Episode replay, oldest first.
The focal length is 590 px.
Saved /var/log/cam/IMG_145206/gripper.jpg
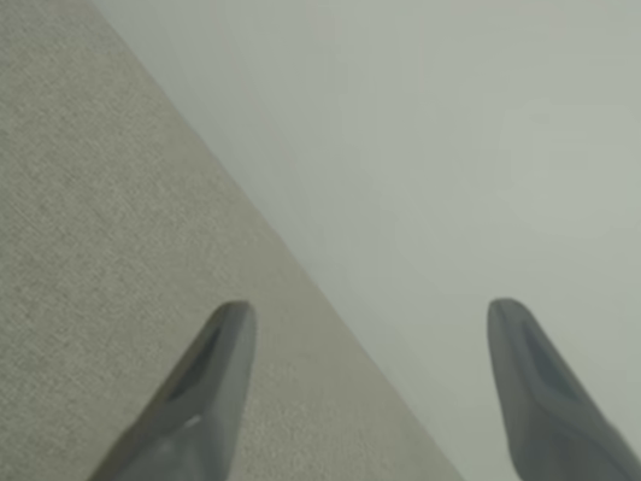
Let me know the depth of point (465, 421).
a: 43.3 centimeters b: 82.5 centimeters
b
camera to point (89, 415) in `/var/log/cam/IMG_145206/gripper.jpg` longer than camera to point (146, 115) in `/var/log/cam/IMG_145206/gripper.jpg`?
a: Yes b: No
b
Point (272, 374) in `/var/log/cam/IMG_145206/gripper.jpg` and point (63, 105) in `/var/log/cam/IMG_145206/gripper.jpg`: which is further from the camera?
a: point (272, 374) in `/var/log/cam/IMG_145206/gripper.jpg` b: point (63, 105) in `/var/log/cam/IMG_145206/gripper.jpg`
a
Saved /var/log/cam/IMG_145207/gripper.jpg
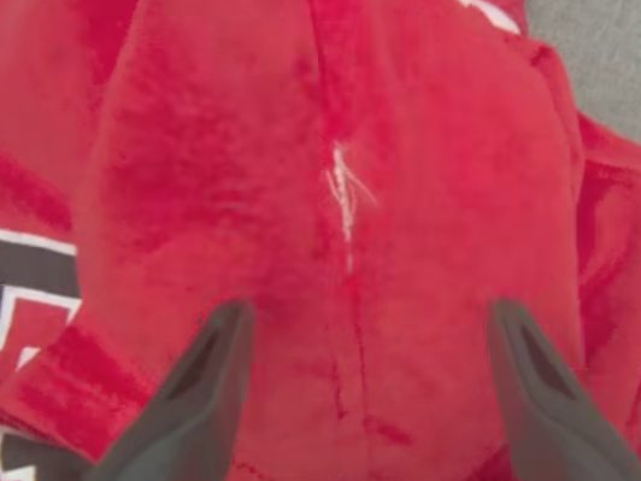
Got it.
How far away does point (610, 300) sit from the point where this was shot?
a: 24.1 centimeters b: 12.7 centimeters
b
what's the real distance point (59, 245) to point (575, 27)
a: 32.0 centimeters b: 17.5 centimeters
b
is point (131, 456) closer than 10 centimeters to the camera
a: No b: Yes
b
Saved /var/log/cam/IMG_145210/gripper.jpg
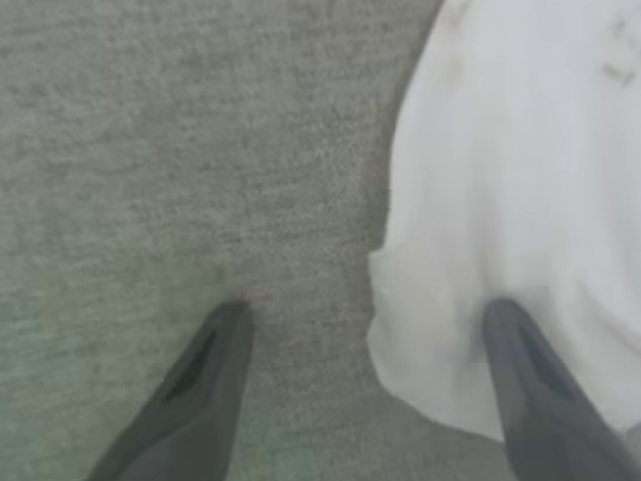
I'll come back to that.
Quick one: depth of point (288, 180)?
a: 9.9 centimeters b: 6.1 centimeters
a
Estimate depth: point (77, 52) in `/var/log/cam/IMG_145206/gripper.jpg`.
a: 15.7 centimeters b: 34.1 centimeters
b
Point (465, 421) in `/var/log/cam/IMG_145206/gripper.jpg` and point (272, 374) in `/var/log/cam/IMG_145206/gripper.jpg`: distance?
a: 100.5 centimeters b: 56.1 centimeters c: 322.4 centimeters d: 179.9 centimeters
b
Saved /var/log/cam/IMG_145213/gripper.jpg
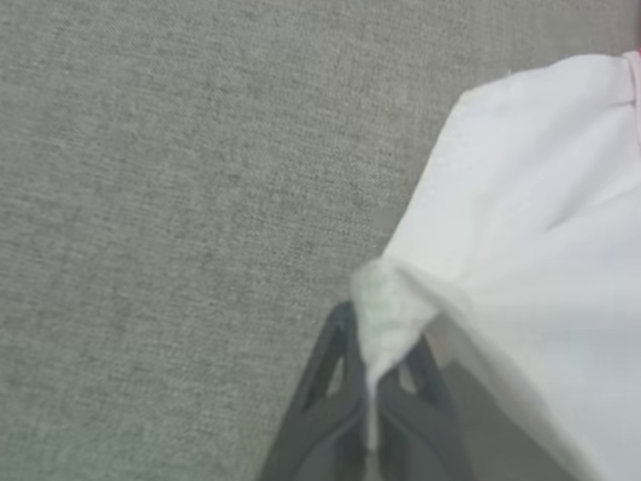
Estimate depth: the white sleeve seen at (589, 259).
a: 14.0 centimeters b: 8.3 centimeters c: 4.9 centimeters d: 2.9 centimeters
a
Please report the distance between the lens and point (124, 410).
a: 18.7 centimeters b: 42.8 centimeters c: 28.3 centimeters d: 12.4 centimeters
d
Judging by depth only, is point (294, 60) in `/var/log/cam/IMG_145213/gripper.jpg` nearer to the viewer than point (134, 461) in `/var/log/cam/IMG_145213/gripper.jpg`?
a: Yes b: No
b
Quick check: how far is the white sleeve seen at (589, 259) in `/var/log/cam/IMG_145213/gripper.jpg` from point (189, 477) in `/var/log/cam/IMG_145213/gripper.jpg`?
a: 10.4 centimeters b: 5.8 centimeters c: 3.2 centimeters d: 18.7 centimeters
a
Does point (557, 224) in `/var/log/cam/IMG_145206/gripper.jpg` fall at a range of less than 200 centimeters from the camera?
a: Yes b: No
a
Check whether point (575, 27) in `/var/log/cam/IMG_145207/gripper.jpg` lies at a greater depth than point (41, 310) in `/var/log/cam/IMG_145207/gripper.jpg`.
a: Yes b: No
a
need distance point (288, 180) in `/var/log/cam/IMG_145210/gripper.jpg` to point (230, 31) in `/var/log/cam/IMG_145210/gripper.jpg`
2.5 centimeters
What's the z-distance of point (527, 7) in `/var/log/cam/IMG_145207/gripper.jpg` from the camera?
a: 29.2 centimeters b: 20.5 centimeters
b
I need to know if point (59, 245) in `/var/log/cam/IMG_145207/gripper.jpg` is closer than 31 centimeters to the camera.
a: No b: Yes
b
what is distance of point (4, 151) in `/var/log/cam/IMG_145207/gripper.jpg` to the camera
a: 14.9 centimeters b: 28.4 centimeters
a
